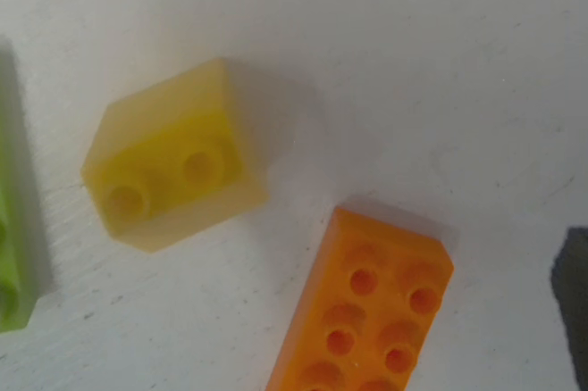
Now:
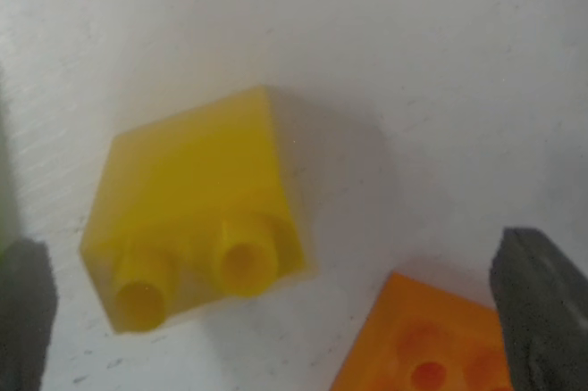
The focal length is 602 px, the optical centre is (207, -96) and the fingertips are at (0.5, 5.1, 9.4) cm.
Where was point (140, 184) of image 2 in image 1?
[127, 139]
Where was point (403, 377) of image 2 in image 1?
[344, 284]
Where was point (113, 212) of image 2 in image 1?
[106, 160]
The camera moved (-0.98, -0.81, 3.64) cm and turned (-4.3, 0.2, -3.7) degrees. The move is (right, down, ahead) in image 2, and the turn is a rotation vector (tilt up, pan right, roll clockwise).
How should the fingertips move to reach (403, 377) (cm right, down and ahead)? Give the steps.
Match in image 1: (344, 284)
Lens distortion: small
With the camera's turn undone = (344, 284) rotated by (4.3, -0.2, 3.7) degrees = (314, 231)
Disparity in y = 231 - 377 = -146 px
Pixels from centre = 231 - (-96) = 327 px
Depth = (focal length × move down - pixels from centre × move ahead) / disparity = (602 × (-0.81) - 327 × 3.64) / (-146) = (-487.62 - 1190.28) / (-146) = -1677.9 / (-146) = 11.5 cm
Right of the camera ≈ 3.7 cm
Down from the camera ≈ 8.4 cm
Offset = (right, down, depth) - fingertips = (3.7, 8.4, 11.5) - (0.5, 5.1, 9.4) = (3.2, 3.3, 2.1) cm
Would closing now pinch that exact spot? no
